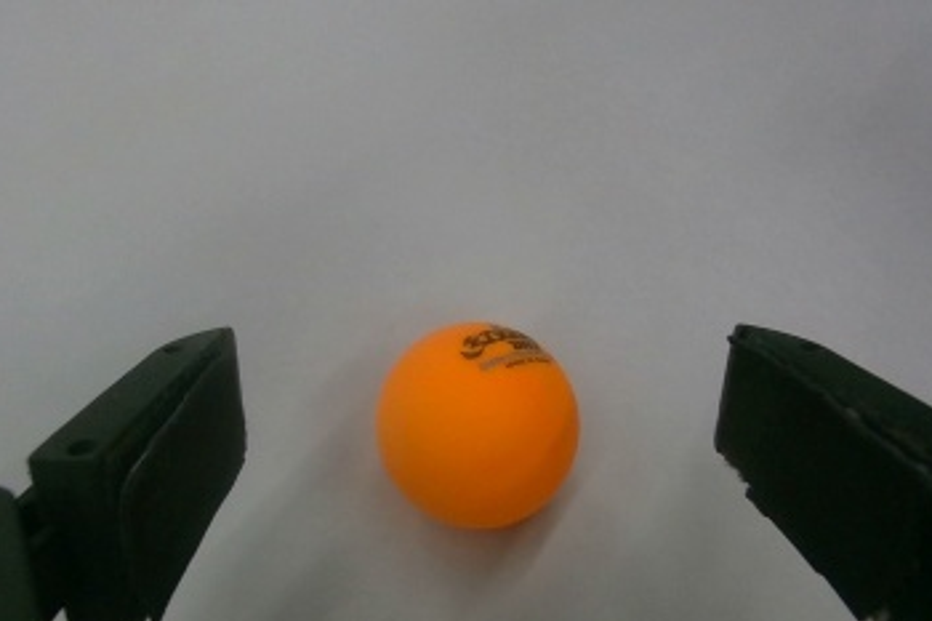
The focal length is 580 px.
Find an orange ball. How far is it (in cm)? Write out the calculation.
Pixel: (475, 411)
Edges: (476, 323), (476, 526)
Size in pixels = 526 - 323 = 203 px
Real size ≈ 3.7 cm
Distance from the camera = focal length × real size / size in pixels = 580 × 3.7 / 203 = 10.6 cm
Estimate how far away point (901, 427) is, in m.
0.062
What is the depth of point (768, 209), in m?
0.190
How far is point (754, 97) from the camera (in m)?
0.224
